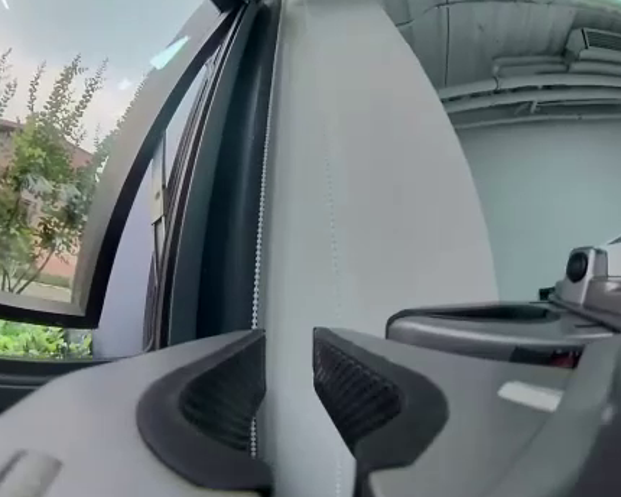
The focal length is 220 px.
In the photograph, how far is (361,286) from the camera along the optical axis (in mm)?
197

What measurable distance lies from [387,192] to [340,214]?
0.170ft

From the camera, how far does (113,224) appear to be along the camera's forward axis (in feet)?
0.864

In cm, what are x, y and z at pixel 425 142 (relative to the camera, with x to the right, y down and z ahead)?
(12.0, -10.6, 19.6)

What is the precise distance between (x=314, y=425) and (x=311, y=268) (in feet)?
0.511

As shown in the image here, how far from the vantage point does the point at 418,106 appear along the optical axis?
0.670ft

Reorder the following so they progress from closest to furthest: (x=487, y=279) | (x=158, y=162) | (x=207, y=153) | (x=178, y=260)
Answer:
(x=487, y=279) < (x=178, y=260) < (x=207, y=153) < (x=158, y=162)

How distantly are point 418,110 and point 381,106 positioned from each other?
4.3 cm

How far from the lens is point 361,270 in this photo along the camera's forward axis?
20.0 centimetres

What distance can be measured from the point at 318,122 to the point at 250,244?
17.9 cm

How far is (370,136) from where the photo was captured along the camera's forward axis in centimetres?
22.1

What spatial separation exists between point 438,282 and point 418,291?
18mm

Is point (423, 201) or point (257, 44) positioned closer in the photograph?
point (423, 201)

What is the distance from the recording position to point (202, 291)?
20.9 cm

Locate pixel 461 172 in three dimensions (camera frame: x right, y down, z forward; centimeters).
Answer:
(14.4, -6.8, 17.7)

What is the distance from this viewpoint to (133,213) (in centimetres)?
28.4

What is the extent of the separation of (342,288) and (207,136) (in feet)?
0.745

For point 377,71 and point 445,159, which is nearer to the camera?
point 445,159

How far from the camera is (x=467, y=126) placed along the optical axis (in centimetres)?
157.0

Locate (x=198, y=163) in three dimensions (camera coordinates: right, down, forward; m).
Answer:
(-0.122, -0.091, 0.207)

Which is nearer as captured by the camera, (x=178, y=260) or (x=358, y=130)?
(x=178, y=260)

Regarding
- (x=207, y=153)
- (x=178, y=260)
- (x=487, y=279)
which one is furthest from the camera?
(x=207, y=153)

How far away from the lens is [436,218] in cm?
18.1
